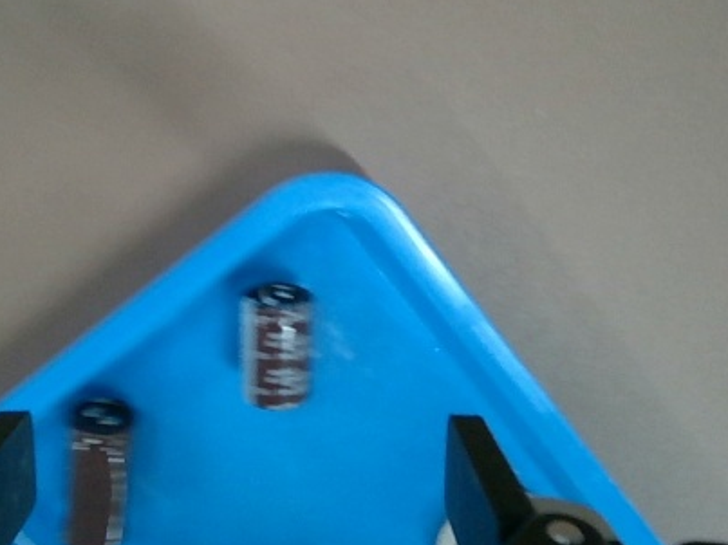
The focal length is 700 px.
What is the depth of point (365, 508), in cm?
33.7
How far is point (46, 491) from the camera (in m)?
0.32
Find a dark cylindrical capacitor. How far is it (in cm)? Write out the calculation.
Pixel: (275, 311)
Edge pixels: (276, 284), (276, 408)
Apparent size = 408 - 284 = 124 px
Physical size ≈ 5.1 cm
Depth = focal length · physical size / apparent size = 700 · 5.1 / 124 = 28.8 cm
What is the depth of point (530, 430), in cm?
31.4
